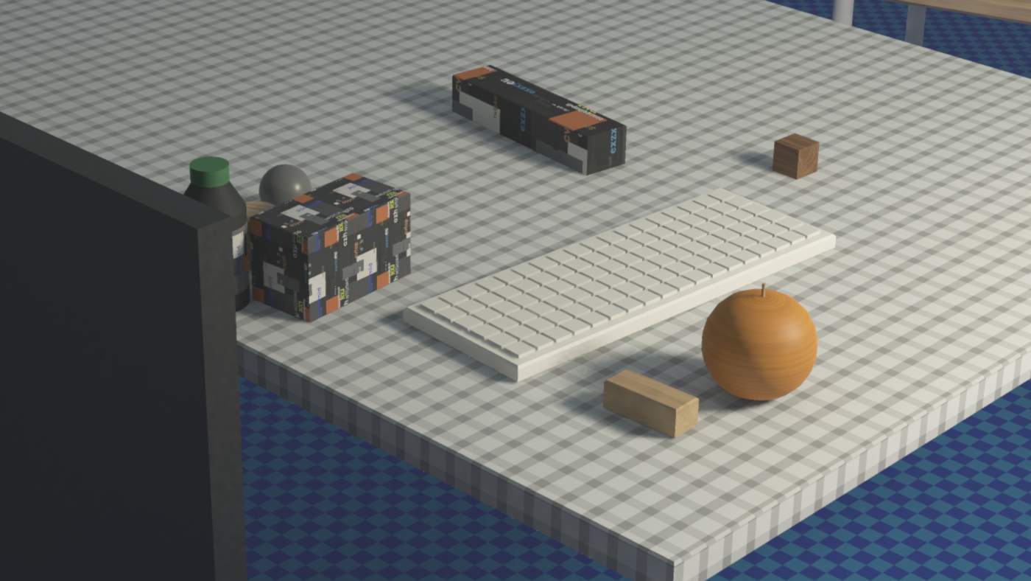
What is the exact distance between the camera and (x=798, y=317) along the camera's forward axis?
158.3 centimetres

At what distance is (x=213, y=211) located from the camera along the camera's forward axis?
3.371 ft

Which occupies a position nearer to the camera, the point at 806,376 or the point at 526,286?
the point at 806,376

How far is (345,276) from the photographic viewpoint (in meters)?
1.73

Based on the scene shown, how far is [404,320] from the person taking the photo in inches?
67.43

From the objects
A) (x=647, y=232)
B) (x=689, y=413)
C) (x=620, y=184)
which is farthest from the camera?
(x=620, y=184)

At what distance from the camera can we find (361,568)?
2590 mm

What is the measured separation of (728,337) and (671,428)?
0.256ft

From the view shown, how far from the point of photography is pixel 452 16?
236.0cm

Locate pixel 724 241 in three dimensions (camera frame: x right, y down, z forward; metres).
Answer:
(0.171, -0.040, 1.825)

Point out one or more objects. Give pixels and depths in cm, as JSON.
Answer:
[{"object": "box", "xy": [330, 246], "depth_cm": 170.4}, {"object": "block", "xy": [650, 403], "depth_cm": 156.5}]

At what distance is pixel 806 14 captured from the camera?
93.91 inches

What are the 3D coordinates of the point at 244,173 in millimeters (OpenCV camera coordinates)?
(-240, -103, 1972)

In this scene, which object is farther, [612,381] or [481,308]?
[481,308]

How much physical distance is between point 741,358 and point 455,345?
22.8 centimetres

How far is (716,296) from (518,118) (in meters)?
0.36

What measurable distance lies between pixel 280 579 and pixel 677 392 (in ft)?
3.60

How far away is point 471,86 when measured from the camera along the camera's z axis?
207.8 cm
